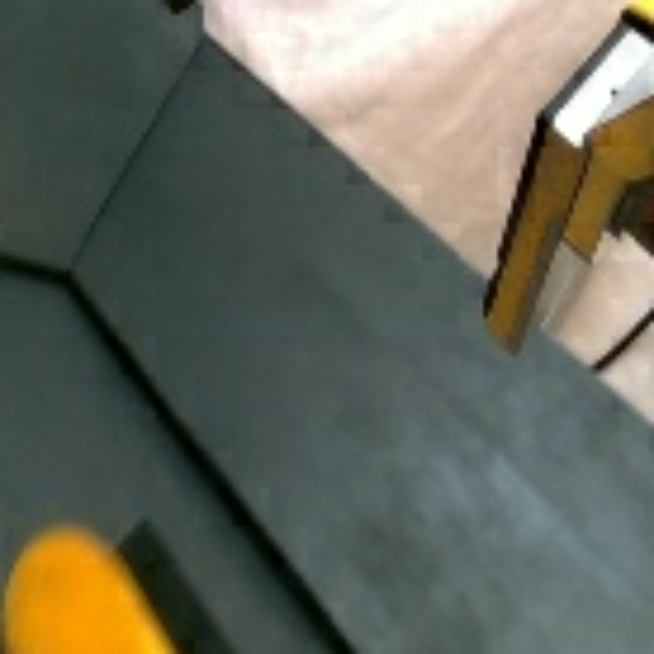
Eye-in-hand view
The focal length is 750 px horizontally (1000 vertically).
Query: Taking depth into account, what's the distance between point (362, 220) and point (139, 509) (millimeters)? No need to be exact.
Result: 224 mm
Query: Taking depth into account, what's the distance between point (372, 627) and point (30, 263) (millimeters)? No need to be exact.
Result: 254 mm
Query: Taking depth into account, what's the distance between point (537, 26) and point (599, 499) (millimeters)? No need to be exact.
Result: 287 mm
Query: For this photo, is point (139, 509) or point (362, 220) closer to the camera?
Result: Point (139, 509)
Query: Of point (372, 627) and point (537, 26), is the latter farther from the camera?
Result: Yes
Query: Looking at this photo, what's the depth of point (30, 263) (millimeters)? No need to be exact.
Result: 439 mm
Query: Point (599, 499) — depth (millimeters)? No need to be exact.
Result: 402 mm
